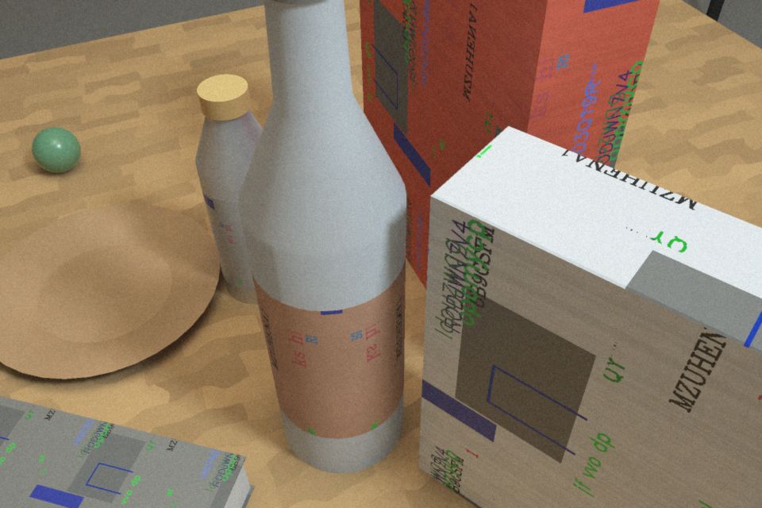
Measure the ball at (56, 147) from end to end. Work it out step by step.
True size: about 3.9 cm
Edge pixels: (56, 127), (56, 172)
Apparent size = 172 - 127 = 45 px
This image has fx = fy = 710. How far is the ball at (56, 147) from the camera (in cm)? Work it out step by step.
Depth = focal length * true size / apparent size = 710 * 3.9 / 45 = 61.5 cm
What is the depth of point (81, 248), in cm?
56.1
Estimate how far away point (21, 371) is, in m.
0.468
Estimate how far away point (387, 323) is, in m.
0.350
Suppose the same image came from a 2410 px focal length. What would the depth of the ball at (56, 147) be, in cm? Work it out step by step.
Depth = focal length * true size / apparent size = 2410 * 3.9 / 45 = 208.9 cm
